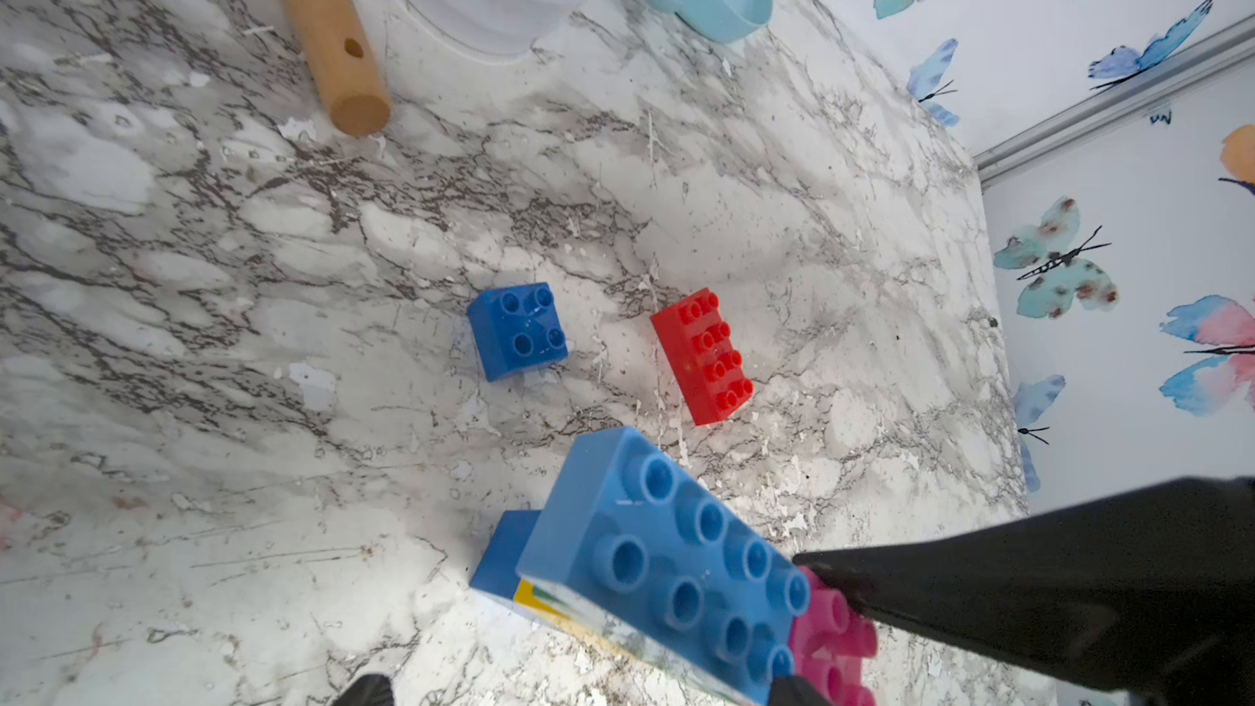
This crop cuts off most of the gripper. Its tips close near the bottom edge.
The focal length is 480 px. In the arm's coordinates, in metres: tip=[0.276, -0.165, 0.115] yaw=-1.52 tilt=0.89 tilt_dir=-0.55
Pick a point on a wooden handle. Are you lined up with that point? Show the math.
Wooden handle: at (337, 62)
Spot straight below the gripper: (416, 622)
Gap right in the picture ~ -0.050 m
Gap up in the picture ~ 0.176 m
Picture right, in the arm's axes = (cos(yaw), sin(yaw)) = (cos(-1.52), sin(-1.52)) = (0.051, -0.999)
Picture up, in the arm's axes = (-sin(yaw), cos(yaw)) = (0.999, 0.051)
Move = gap right * picture right + gap up * picture up = -0.050 * (0.051, -0.999) + 0.176 * (0.999, 0.051) = (0.173, 0.059) m
Goal = tip + move = (0.276, -0.165) + (0.173, 0.059) = (0.449, -0.106) m
Distance to move = sqrt(0.173**2 + 0.059**2) = 0.183 m
Lined up (within 0.02 m)? 0.183 >= 0.02, so no
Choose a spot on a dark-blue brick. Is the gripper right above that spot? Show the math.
Dark-blue brick: at (519, 330)
Spot straight below the gripper: (416, 622)
Gap right in the picture ~ 0.026 m
Gap up in the picture ~ 0.106 m
Picture right, in the arm's axes = (cos(yaw), sin(yaw)) = (cos(-1.52), sin(-1.52)) = (0.051, -0.999)
Picture up, in the arm's axes = (-sin(yaw), cos(yaw)) = (0.999, 0.051)
Move = gap right * picture right + gap up * picture up = 0.026 * (0.051, -0.999) + 0.106 * (0.999, 0.051) = (0.107, -0.021) m
Goal = tip + move = (0.276, -0.165) + (0.107, -0.021) = (0.383, -0.186) m
Distance to move = sqrt(0.107**2 + (-0.021)**2) = 0.109 m
Lined up (within 0.02 m)? 0.109 >= 0.02, so no
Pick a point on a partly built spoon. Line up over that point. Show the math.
Partly built spoon: at (664, 557)
Spot straight below the gripper: (416, 622)
Gap right in the picture ~ 0.007 m
Gap up in the picture ~ 0.025 m
Picture right, in the arm's axes = (cos(yaw), sin(yaw)) = (cos(-1.52), sin(-1.52)) = (0.051, -0.999)
Picture up, in the arm's axes = (-sin(yaw), cos(yaw)) = (0.999, 0.051)
Move = gap right * picture right + gap up * picture up = 0.007 * (0.051, -0.999) + 0.025 * (0.999, 0.051) = (0.025, -0.006) m
Goal = tip + move = (0.276, -0.165) + (0.025, -0.006) = (0.301, -0.171) m
Distance to move = sqrt(0.025**2 + (-0.006)**2) = 0.026 m
Lined up to begin with (within 0.02 m)? 0.026 >= 0.02, so no
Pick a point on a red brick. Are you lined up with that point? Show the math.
Red brick: at (703, 356)
Spot straight below the gripper: (416, 622)
Gap right in the picture ~ 0.136 m
Gap up in the picture ~ 0.118 m
Picture right, in the arm's axes = (cos(yaw), sin(yaw)) = (cos(-1.52), sin(-1.52)) = (0.051, -0.999)
Picture up, in the arm's axes = (-sin(yaw), cos(yaw)) = (0.999, 0.051)
Move = gap right * picture right + gap up * picture up = 0.136 * (0.051, -0.999) + 0.118 * (0.999, 0.051) = (0.125, -0.130) m
Goal = tip + move = (0.276, -0.165) + (0.125, -0.130) = (0.401, -0.295) m
Distance to move = sqrt(0.125**2 + (-0.130)**2) = 0.180 m
Lined up (within 0.02 m)? 0.180 >= 0.02, so no
